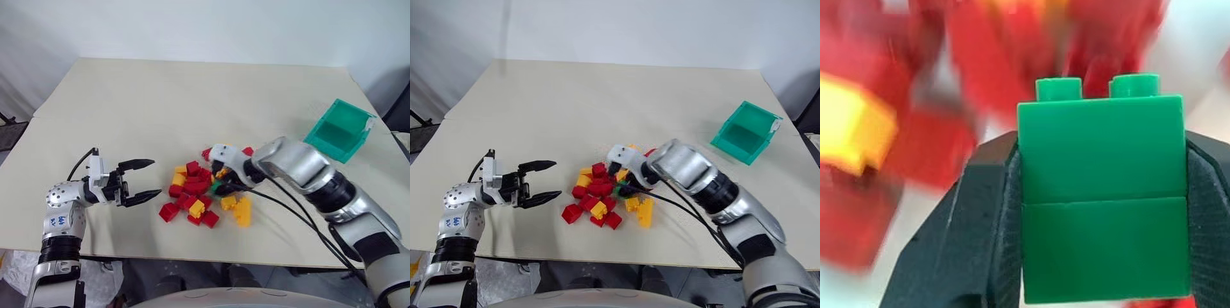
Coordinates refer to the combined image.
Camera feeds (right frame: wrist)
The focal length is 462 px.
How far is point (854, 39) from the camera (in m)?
0.165
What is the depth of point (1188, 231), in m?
0.086
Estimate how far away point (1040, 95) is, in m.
0.092
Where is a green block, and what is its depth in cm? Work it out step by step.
Location: (1102, 194)
Opposite edges: (1018, 142), (1183, 134)
Span in pixels = √((1183 − 1018)² + (142 − 134)²) = 165 px
Physical span ≈ 3.1 cm
Depth = focal length × physical span / span in pixels = 462 × 3.1 / 165 = 8.7 cm
